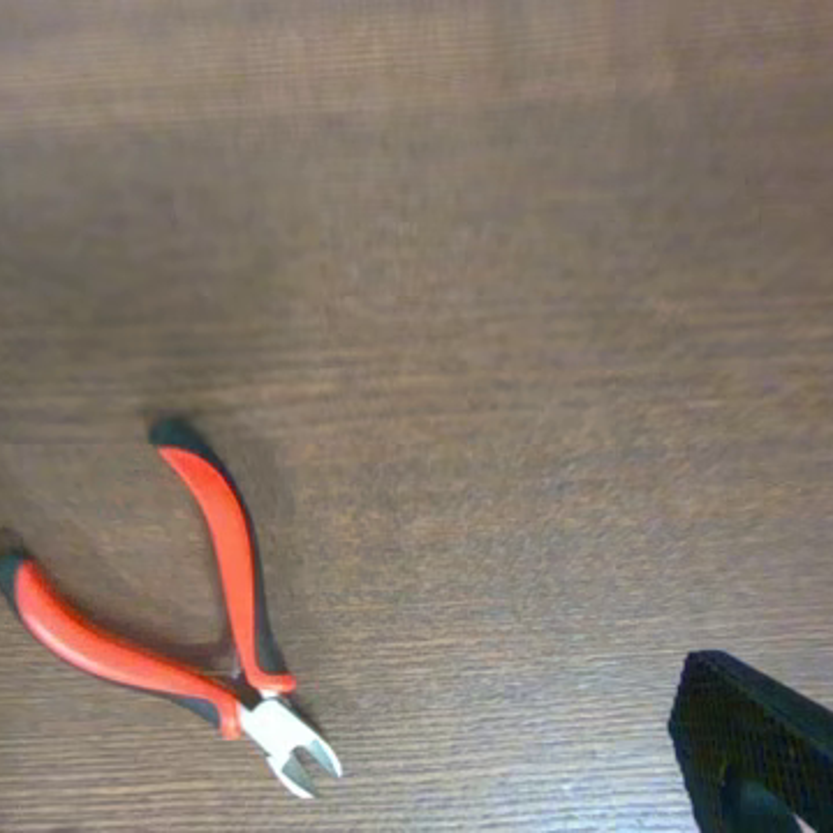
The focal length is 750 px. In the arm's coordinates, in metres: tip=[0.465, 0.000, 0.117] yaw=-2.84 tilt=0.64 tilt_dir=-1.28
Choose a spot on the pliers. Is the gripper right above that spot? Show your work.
Pliers: at (244, 706)
Going straight down, the gripper lands at: (309, 627)
Offset right in the picture: about -0.017 m
Offset up in the picture: about -0.021 m
Picture right, in the arm's axes = (cos(yaw), sin(yaw)) = (cos(-2.84), sin(-2.84)) = (-0.955, -0.297)
Picture up, in the arm's axes = (-sin(yaw), cos(yaw)) = (0.297, -0.955)
Move = offset right * picture right + offset up * picture up = -0.017 * (-0.955, -0.297) + (-0.021) * (0.297, -0.955) = (0.010, 0.025) m
New position = tip + move = (0.465, 0.000) + (0.010, 0.025) = (0.475, 0.025) m
Length of the move = sqrt(0.010^2 + 0.025^2) = 0.027 m
Lined up (within 0.02 m)? 0.027 >= 0.02, so no
